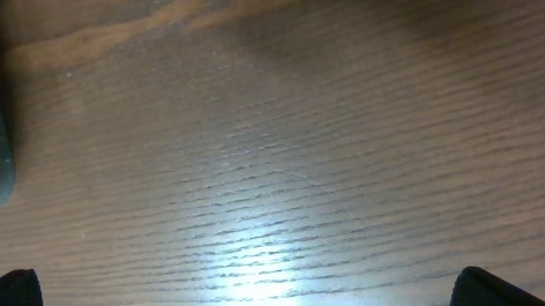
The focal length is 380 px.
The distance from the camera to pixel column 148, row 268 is 22.0 centimetres.
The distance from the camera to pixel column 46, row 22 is 20.4 centimetres.
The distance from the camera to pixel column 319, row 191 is 19.2 centimetres.
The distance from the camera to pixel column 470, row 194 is 17.8 centimetres.
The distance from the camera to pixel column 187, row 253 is 21.3 centimetres.
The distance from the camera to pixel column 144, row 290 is 22.4 centimetres.
